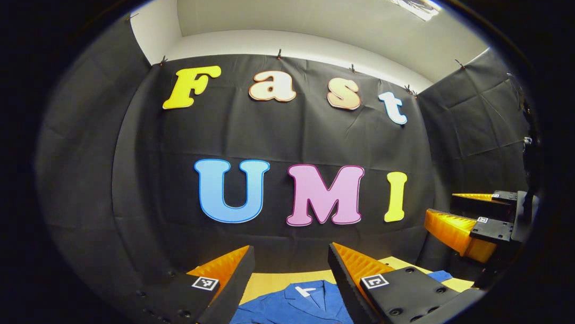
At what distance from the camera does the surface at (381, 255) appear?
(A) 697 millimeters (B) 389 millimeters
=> A
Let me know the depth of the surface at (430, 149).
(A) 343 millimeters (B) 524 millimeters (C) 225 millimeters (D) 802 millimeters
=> D
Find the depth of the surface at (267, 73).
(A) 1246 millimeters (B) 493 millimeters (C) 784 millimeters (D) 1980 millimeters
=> C
